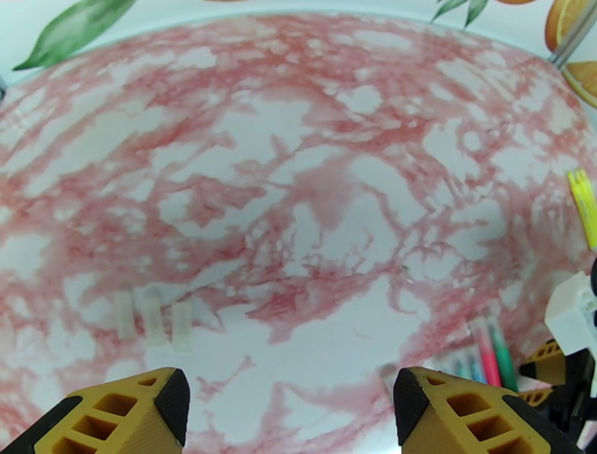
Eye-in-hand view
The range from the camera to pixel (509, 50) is 40.2 cm.
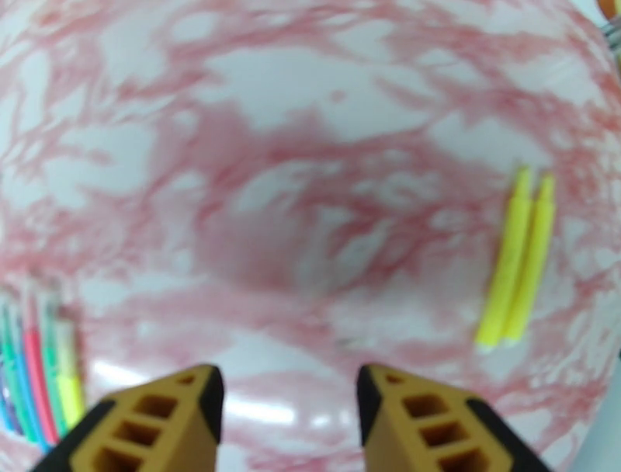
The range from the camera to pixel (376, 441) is 6.7 cm.
